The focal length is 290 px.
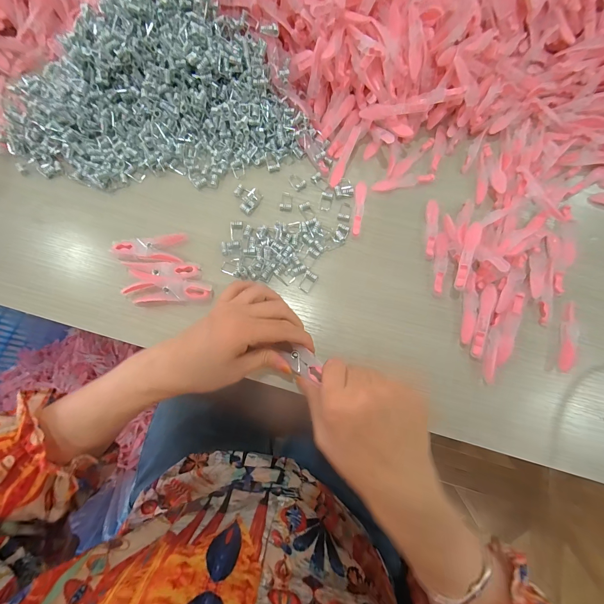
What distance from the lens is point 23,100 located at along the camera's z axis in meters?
0.347

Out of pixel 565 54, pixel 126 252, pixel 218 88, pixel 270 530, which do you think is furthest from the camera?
pixel 565 54

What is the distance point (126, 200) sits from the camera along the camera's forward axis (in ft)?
1.151

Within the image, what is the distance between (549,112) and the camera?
0.378 m

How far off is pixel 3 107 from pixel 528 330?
667mm

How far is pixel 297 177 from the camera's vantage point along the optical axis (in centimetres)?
35.7

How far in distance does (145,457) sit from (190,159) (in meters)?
0.439

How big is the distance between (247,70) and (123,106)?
6.24 inches

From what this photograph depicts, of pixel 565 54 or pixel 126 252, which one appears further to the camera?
pixel 565 54

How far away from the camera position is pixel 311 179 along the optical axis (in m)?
0.354

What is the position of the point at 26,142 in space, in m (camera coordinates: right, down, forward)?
(-0.328, -0.190, 0.346)

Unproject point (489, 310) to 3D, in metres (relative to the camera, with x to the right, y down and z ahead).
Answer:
(0.194, 0.008, 0.301)

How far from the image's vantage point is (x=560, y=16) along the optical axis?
1.283 feet

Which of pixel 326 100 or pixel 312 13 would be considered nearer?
pixel 312 13

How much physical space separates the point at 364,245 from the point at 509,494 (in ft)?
3.474

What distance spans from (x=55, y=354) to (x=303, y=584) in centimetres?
99.8

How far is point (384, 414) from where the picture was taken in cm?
20.3

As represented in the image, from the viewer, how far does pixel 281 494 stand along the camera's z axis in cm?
30.3

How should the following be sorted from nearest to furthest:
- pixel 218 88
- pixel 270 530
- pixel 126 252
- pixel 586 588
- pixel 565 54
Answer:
pixel 270 530, pixel 126 252, pixel 218 88, pixel 565 54, pixel 586 588

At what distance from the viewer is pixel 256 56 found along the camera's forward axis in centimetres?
34.6

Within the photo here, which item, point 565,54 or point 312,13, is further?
point 565,54

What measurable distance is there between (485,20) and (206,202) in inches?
17.22

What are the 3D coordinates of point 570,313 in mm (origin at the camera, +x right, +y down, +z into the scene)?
(283, 12, 306)
